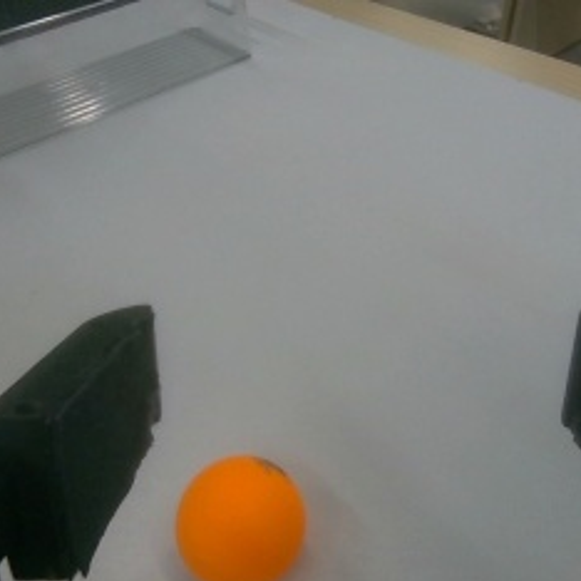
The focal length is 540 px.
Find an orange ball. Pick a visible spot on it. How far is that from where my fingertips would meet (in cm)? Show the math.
Where the fingertips would meet: at (354, 329), depth: about 11.2 cm
Orange ball: at (242, 510), depth: about 15.9 cm
Ahead = object depth - fingertip depth = 15.9 - 11.2 = 4.7 cm
Right of the fingertips: about -2.9 cm
Down from the fingertips: about 5.6 cm
Total distance = sqrt(ahead^2 + right^2 + down^2) = sqrt(4.7^2 + (-2.9)^2 + 5.6^2) = 7.9 cm
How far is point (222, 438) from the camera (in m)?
0.214
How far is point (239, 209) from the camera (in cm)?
31.5
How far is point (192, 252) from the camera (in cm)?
29.2
